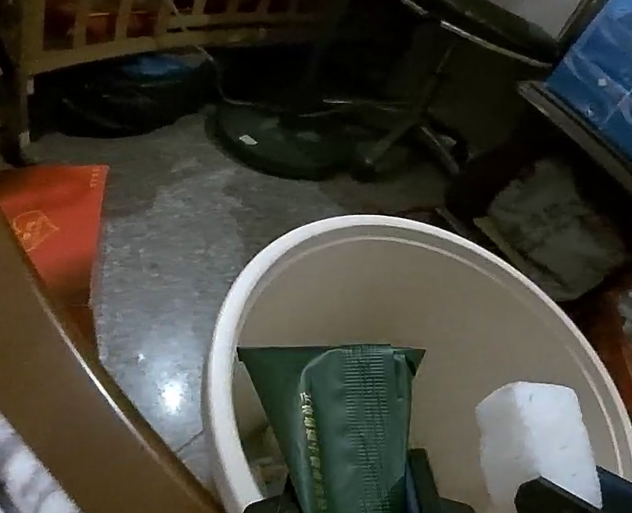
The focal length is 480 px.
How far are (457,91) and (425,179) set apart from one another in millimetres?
264

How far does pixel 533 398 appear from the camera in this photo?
0.549ft

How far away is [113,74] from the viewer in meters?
0.904

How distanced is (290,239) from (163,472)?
0.447 ft

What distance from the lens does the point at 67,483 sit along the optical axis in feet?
0.473

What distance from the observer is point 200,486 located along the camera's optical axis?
0.164 meters

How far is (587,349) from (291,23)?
1.106 metres

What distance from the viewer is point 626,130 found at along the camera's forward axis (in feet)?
2.335

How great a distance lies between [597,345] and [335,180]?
689 millimetres

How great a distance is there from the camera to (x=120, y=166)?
94.8cm

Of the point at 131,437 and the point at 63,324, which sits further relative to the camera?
the point at 63,324

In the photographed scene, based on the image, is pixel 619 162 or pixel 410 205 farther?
pixel 410 205

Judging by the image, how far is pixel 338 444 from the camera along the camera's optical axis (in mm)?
97

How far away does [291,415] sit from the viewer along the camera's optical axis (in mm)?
101

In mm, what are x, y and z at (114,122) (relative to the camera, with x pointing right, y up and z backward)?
(-433, 304, -958)

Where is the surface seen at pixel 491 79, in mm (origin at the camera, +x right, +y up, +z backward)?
(441, 482, -1150)

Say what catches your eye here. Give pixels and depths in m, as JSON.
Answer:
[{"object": "dark green wrapper", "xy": [353, 457], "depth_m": 0.096}, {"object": "white bin", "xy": [553, 308], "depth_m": 0.309}]
